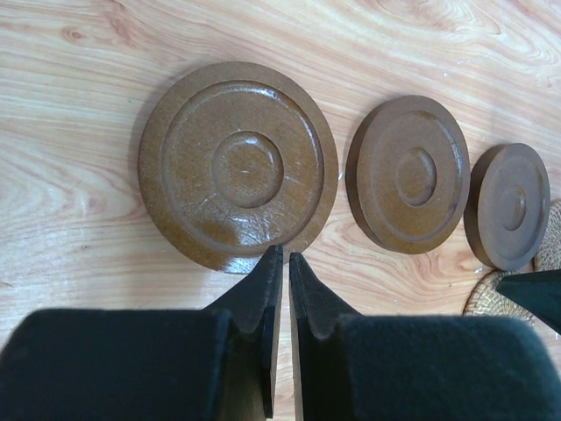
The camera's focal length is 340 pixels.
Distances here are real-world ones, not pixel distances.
Q: Straight-line distance, pixel 450,106 to pixel 270,278?
A: 228 millimeters
Q: At what distance from the camera does pixel 450,106 appear?
A: 261 millimeters
Q: How much farther off is pixel 470,153 than pixel 270,278?
A: 169 millimeters
Q: Which has more distance from the camera: pixel 152,124 or pixel 144,375?
A: Pixel 152,124
